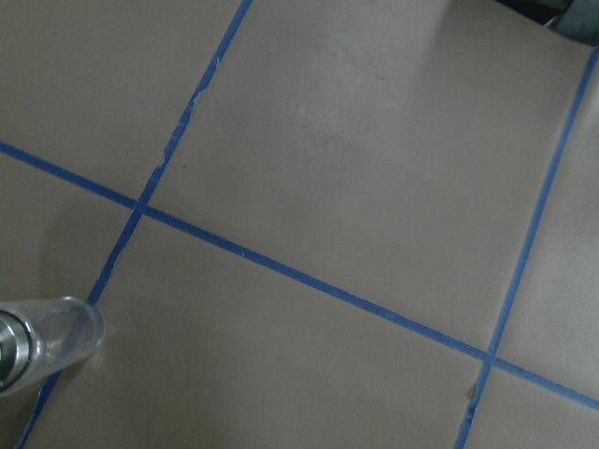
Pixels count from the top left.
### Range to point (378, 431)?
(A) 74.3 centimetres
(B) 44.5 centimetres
B

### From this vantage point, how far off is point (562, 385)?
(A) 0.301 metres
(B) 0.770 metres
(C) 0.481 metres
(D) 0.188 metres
C

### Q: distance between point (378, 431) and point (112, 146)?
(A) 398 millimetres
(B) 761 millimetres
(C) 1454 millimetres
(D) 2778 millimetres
A

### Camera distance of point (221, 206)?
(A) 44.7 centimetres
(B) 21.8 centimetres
A

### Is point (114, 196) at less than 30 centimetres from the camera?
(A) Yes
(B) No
B

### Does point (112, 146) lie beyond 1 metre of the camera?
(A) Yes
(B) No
B

